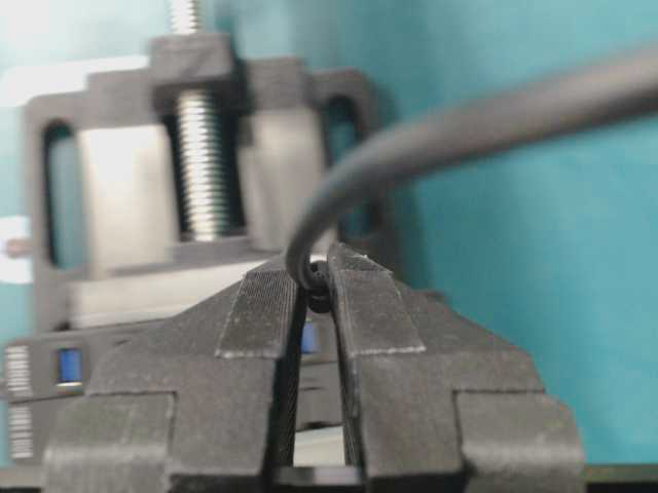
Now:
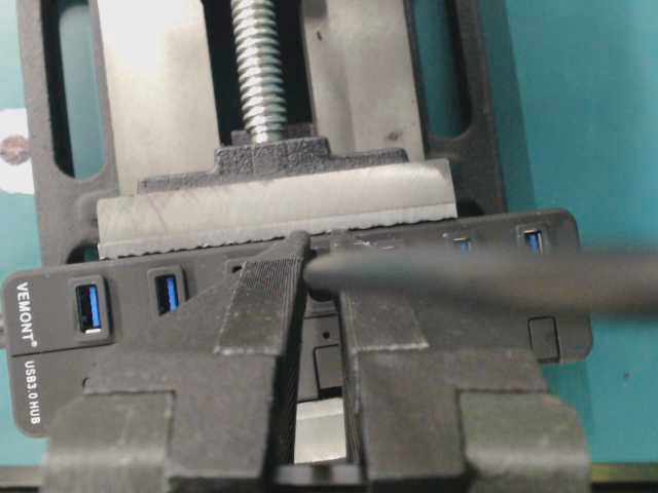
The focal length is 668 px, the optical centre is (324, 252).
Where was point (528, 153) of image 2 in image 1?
[428, 273]
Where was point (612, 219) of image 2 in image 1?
[498, 323]
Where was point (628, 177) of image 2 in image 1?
[508, 290]
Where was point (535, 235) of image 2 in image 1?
hidden
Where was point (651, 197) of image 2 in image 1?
[528, 306]
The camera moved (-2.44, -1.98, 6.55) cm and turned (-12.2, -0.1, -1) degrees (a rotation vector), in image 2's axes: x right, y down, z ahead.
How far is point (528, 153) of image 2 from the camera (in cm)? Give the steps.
In image 1: (428, 273)
Lens distortion: small
Corrected for the turn = (428, 273) rotated by (12.2, 0.1, 1) degrees = (432, 131)
Disparity in x = 432 - 528 = -96 px
Pixels from centre = 432 - 324 = 108 px
Depth = (focal length * move right - pixels from centre * move ahead) / disparity = (668 * (-2.44) - 108 * 6.55) / (-96) = (-1629.92 - 707.4) / (-96) = -2337.32 / (-96) = 24.3 cm
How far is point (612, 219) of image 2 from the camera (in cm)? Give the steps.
In image 1: (498, 323)
Lens distortion: small
Corrected for the turn = (498, 323) rotated by (12.2, 0.1, 1) degrees = (499, 183)
Disparity in x = 499 - 612 = -113 px
Pixels from centre = 499 - 324 = 175 px
Depth = (focal length * move right - pixels from centre * move ahead) / disparity = (668 * (-2.44) - 175 * 6.55) / (-113) = (-1629.92 - 1146.25) / (-113) = -2776.17 / (-113) = 24.6 cm
